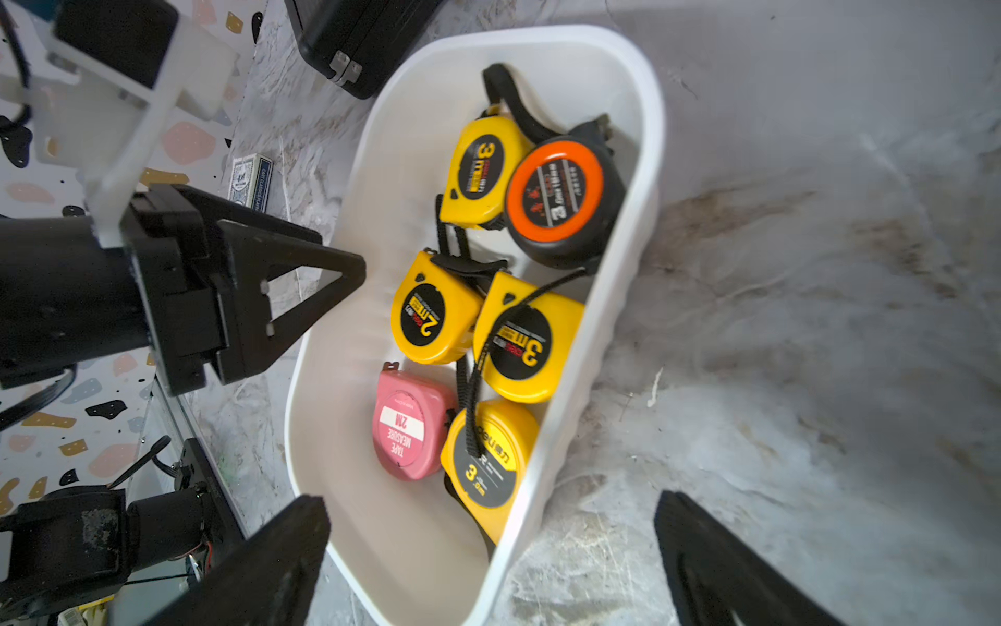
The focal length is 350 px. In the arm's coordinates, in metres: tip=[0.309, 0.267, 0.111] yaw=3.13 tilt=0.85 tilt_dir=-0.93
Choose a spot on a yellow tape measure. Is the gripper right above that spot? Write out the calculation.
Yellow tape measure: at (436, 305)
Going straight down, the gripper lands at: (604, 454)
Error right in the image ~ -0.077 m
Error up in the image ~ 0.069 m
Image right, in the arm's axes = (cos(yaw), sin(yaw)) = (cos(3.13), sin(3.13)) = (-1.000, 0.012)
Image up, in the arm's axes = (-sin(yaw), cos(yaw)) = (-0.012, -1.000)
Move = error right * image right + error up * image up = -0.077 * (-1.000, 0.012) + 0.069 * (-0.012, -1.000) = (0.076, -0.070) m
New position = tip + move = (0.309, 0.267) + (0.076, -0.070) = (0.385, 0.197) m
Distance to move = sqrt(0.076**2 + (-0.070)**2) = 0.103 m
Lined up (within 0.02 m)? 0.103 >= 0.02, so no
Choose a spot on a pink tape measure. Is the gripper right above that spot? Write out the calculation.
Pink tape measure: at (415, 405)
Going straight down, the gripper lands at: (604, 454)
Error right in the image ~ -0.100 m
Error up in the image ~ 0.018 m
Image right, in the arm's axes = (cos(yaw), sin(yaw)) = (cos(3.13), sin(3.13)) = (-1.000, 0.012)
Image up, in the arm's axes = (-sin(yaw), cos(yaw)) = (-0.012, -1.000)
Move = error right * image right + error up * image up = -0.100 * (-1.000, 0.012) + 0.018 * (-0.012, -1.000) = (0.100, -0.019) m
New position = tip + move = (0.309, 0.267) + (0.100, -0.019) = (0.409, 0.248) m
Distance to move = sqrt(0.100**2 + (-0.019)**2) = 0.102 m
Lined up (within 0.02 m)? 0.102 >= 0.02, so no
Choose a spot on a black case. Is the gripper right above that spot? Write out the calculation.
Black case: at (356, 37)
Going straight down, the gripper lands at: (604, 454)
Error right in the image ~ -0.156 m
Error up in the image ~ 0.263 m
Image right, in the arm's axes = (cos(yaw), sin(yaw)) = (cos(3.13), sin(3.13)) = (-1.000, 0.012)
Image up, in the arm's axes = (-sin(yaw), cos(yaw)) = (-0.012, -1.000)
Move = error right * image right + error up * image up = -0.156 * (-1.000, 0.012) + 0.263 * (-0.012, -1.000) = (0.153, -0.265) m
New position = tip + move = (0.309, 0.267) + (0.153, -0.265) = (0.462, 0.002) m
Distance to move = sqrt(0.153**2 + (-0.265)**2) = 0.306 m
Lined up (within 0.02 m)? 0.306 >= 0.02, so no
